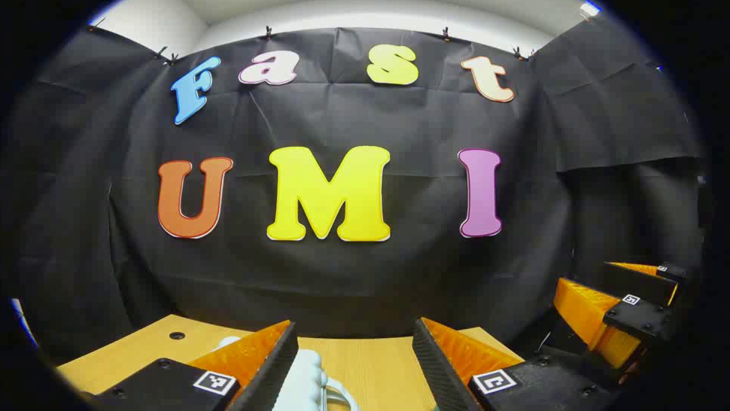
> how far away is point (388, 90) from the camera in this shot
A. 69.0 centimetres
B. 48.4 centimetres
A
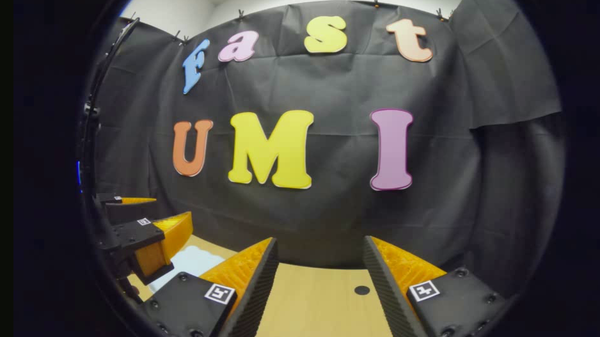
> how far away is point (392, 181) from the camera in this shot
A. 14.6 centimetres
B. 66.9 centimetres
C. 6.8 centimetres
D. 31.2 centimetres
B
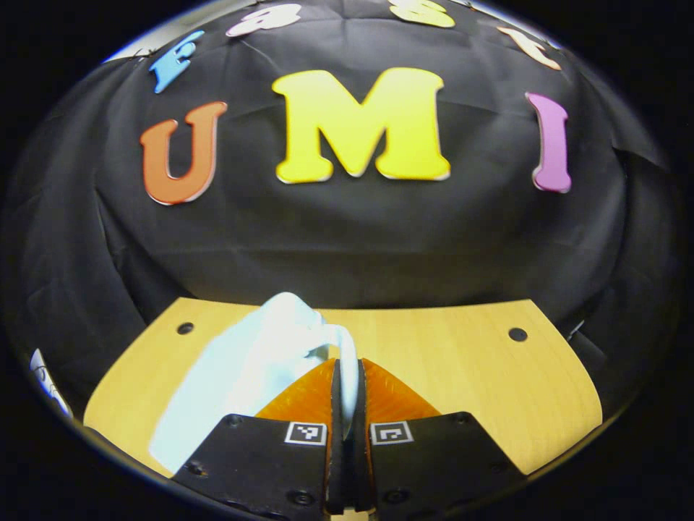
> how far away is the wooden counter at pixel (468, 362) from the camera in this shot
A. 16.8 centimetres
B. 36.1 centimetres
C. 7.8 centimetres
B
